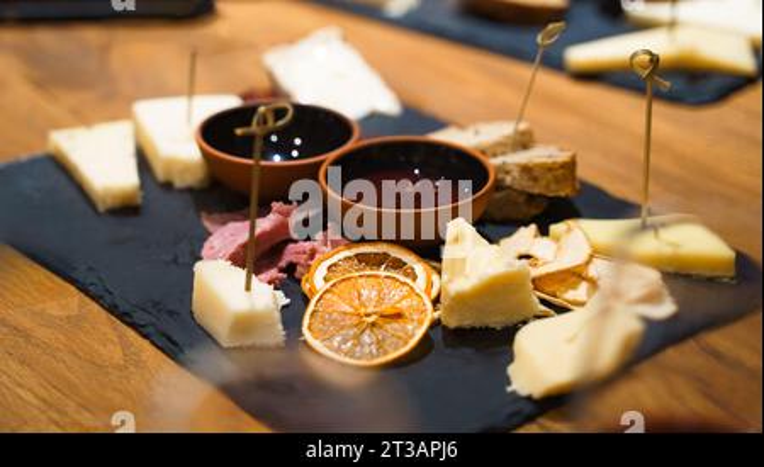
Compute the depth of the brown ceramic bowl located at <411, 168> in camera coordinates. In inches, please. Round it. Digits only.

30

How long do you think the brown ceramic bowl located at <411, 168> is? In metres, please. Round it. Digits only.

0.08

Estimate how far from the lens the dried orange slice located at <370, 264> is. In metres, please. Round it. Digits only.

0.70

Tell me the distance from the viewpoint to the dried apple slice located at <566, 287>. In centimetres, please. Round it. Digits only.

69

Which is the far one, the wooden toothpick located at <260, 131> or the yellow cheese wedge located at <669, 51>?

yellow cheese wedge

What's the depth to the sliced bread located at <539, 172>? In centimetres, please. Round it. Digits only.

76

